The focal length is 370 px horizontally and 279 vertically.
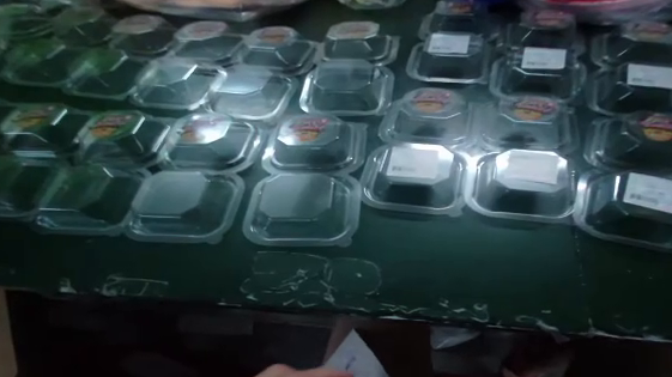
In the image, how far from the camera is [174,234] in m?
0.31

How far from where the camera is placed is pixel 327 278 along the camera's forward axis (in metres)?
0.26

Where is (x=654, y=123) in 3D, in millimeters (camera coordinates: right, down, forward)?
(254, -68, 288)

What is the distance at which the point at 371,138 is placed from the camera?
0.35m

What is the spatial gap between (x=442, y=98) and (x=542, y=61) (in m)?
0.11

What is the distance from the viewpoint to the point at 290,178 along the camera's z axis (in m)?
0.33

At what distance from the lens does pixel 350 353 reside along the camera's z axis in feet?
1.06

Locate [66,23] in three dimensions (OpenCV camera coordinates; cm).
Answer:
(-30.4, -24.3, 52.2)

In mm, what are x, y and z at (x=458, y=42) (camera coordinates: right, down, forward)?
(123, -185, 395)

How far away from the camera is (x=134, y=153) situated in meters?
0.38

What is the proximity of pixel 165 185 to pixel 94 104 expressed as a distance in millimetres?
180

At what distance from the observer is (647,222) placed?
0.25m

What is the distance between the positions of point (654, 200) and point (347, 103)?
278 millimetres

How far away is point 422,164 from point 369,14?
37.1cm

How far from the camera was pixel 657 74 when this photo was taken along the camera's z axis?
0.33 metres

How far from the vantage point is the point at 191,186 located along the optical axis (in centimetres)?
34.4
